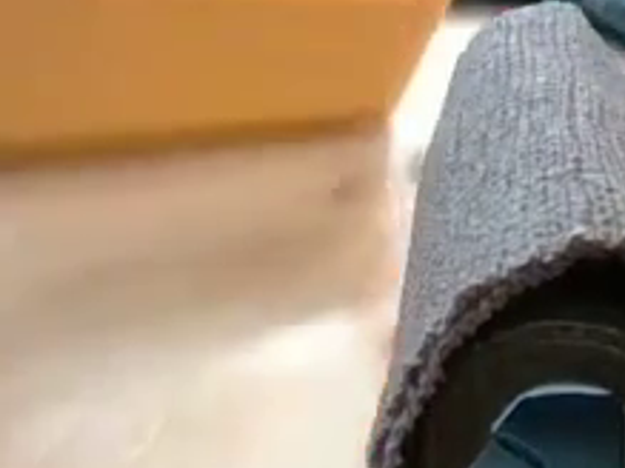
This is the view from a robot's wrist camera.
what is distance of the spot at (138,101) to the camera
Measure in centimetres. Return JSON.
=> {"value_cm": 38.1}
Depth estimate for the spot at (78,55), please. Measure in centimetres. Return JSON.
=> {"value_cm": 35.2}
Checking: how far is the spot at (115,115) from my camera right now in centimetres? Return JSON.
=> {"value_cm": 38.0}
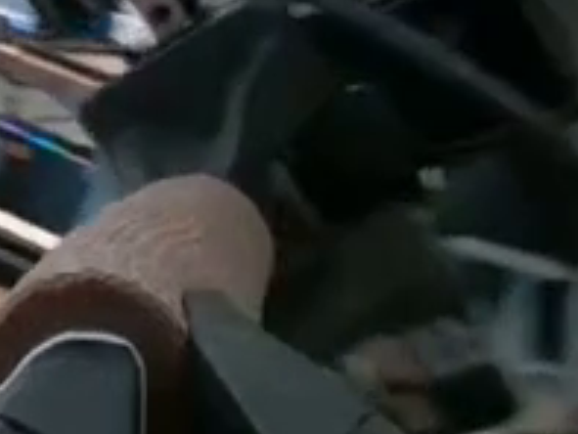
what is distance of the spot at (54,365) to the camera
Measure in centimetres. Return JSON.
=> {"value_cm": 8.3}
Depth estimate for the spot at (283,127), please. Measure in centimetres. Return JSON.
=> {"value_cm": 22.5}
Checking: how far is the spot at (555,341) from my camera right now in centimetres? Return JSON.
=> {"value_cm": 223.3}
